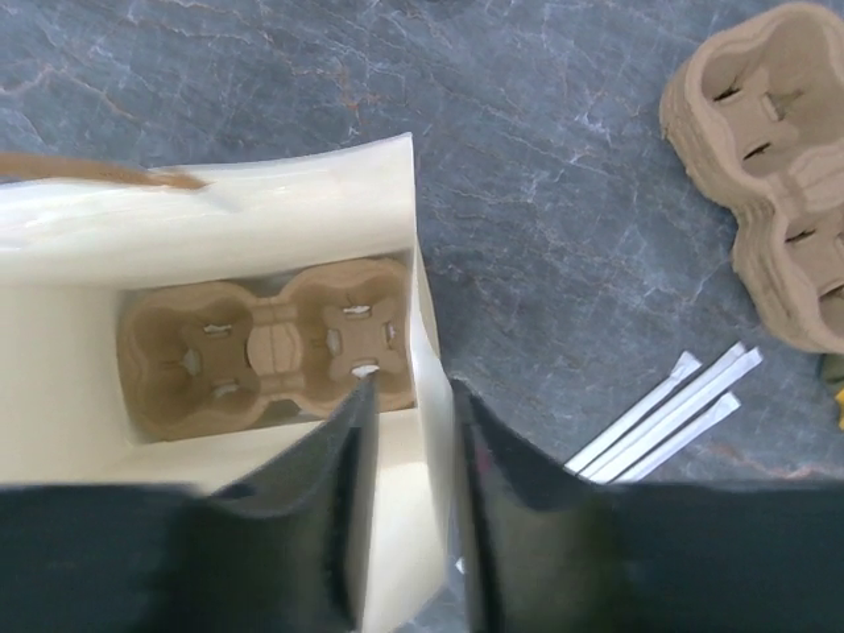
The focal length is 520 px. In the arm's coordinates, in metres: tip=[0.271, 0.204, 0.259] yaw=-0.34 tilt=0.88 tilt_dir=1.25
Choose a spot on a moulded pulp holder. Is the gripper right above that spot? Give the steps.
Moulded pulp holder: pixel (209, 352)
Spot straight below the gripper: (423, 350)
Gap right in the picture: about -0.155 m
Gap up in the picture: about -0.001 m
Picture right, in the arm's axes = (cos(yaw), sin(yaw)) = (cos(-0.34), sin(-0.34)) = (0.943, -0.333)
Picture up, in the arm's axes = (-sin(yaw), cos(yaw)) = (0.333, 0.943)
Move = gap right * picture right + gap up * picture up = -0.155 * (0.943, -0.333) + (-0.001) * (0.333, 0.943) = (-0.146, 0.051) m
New position = tip + move = (0.271, 0.204) + (-0.146, 0.051) = (0.125, 0.255) m
Distance to move = sqrt((-0.146)^2 + 0.051^2) = 0.155 m
Lined up (within 0.02 m)? 0.155 >= 0.02, so no
